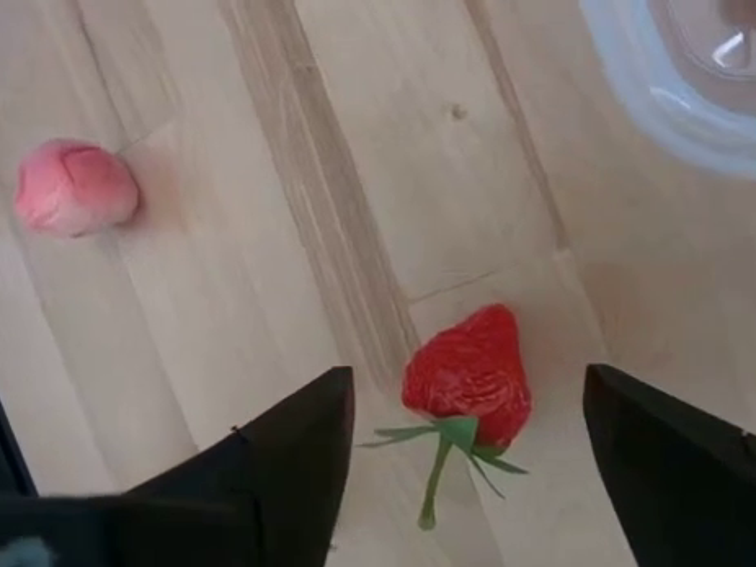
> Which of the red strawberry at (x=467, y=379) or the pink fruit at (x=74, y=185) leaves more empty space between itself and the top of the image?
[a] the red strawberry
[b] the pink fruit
[a]
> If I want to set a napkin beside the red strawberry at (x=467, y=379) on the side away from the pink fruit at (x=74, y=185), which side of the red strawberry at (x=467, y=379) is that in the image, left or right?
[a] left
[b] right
[b]
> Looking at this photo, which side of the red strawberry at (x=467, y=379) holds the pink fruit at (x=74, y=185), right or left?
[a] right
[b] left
[b]
